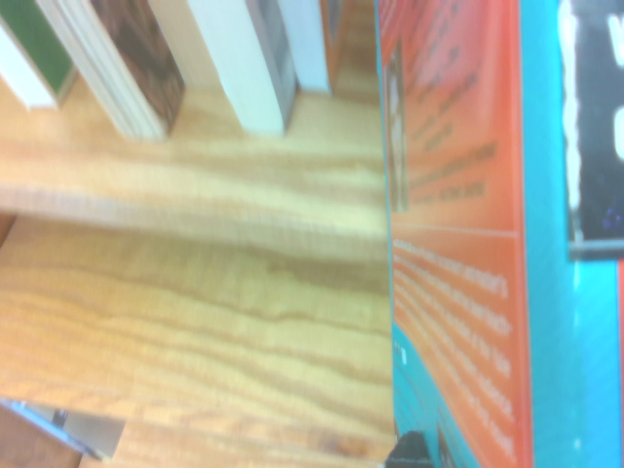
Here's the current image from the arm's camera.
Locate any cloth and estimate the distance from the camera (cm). cloth not visible
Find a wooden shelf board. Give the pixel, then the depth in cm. (196,292), 57.8cm
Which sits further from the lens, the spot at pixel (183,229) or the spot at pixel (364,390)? the spot at pixel (364,390)
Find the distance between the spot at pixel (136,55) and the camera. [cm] 20.2cm
